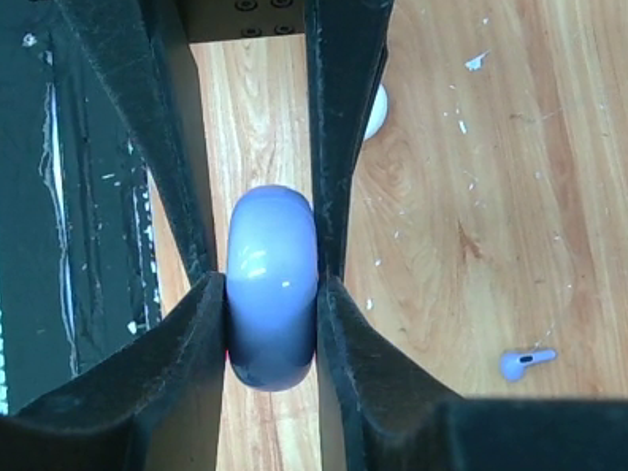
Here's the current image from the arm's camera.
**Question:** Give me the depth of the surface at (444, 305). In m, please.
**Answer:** about 0.382 m

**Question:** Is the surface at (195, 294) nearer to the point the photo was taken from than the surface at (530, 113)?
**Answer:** yes

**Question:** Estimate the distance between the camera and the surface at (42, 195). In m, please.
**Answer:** about 0.426 m

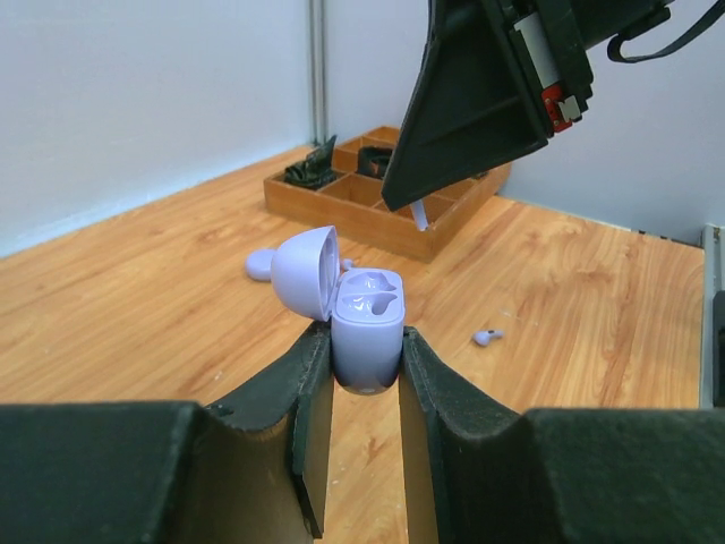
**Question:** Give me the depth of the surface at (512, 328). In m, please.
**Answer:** about 0.443 m

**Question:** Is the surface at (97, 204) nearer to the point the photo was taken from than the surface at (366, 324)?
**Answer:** no

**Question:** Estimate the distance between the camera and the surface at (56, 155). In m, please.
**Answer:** about 0.561 m

